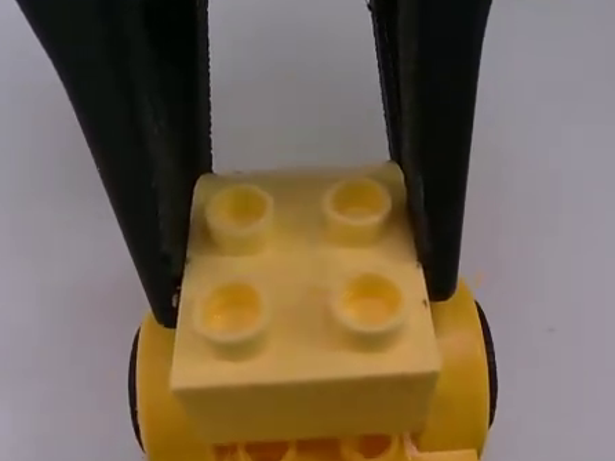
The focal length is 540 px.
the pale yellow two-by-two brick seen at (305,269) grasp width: 1.3 in.
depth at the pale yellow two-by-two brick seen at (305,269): 2.9 in.
